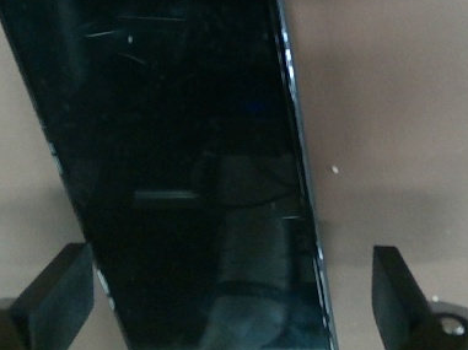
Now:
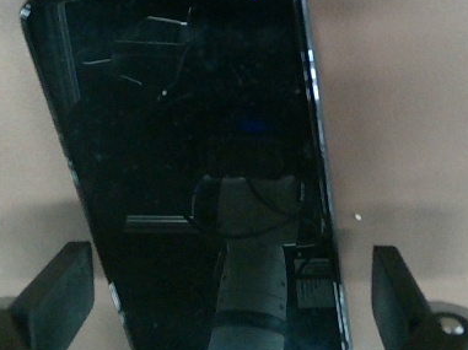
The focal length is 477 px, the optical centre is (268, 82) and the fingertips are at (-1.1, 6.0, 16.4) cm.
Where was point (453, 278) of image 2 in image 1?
[449, 265]
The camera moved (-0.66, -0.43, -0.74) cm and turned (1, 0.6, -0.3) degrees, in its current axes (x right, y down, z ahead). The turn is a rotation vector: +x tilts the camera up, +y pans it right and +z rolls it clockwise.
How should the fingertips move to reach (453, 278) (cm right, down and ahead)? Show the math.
In image 1: (449, 265)
Lens distortion: small, but the parallax is too slight for a reliable depth
Depth: about 16.3 cm
Right of the camera = (x - centre x) * depth / focal length = (453 - 268) * 16.3 / 477 = 6.3 cm
Down from the camera = (y - centre y) * depth / focal length = (278 - 82) * 16.3 / 477 = 6.7 cm
From the fingertips = (right, down, depth) - fingertips = (6.3, 6.7, 16.3) - (-1.1, 6.0, 16.4) = (7.4, 0.7, -0.1) cm
Between the fingers? no
